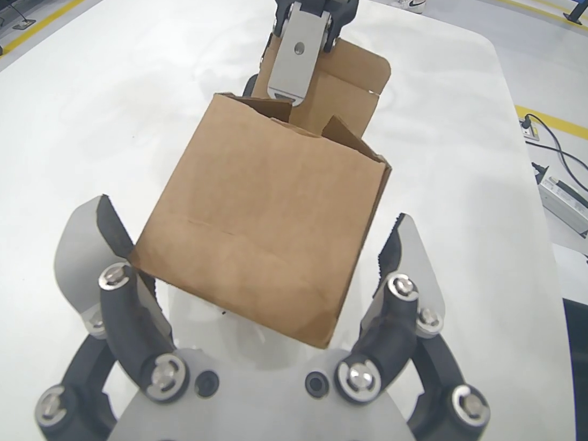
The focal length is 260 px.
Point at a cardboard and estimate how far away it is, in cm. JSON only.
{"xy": [261, 219], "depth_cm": 10.2}
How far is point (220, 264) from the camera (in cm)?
9.9
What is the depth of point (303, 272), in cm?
9.7
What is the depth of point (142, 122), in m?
0.246
